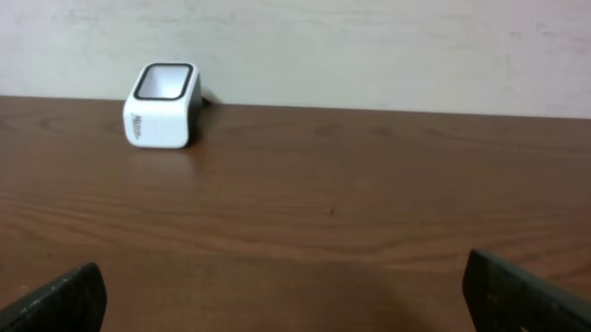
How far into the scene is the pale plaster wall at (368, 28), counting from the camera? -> 52.2 centimetres.
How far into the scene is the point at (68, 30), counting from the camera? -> 55.5 centimetres.
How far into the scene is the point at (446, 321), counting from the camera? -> 27.0 centimetres.
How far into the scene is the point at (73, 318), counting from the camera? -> 7.9 centimetres.
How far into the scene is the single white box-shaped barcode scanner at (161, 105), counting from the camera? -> 45.0 centimetres.
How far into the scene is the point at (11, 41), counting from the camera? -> 57.1 centimetres.
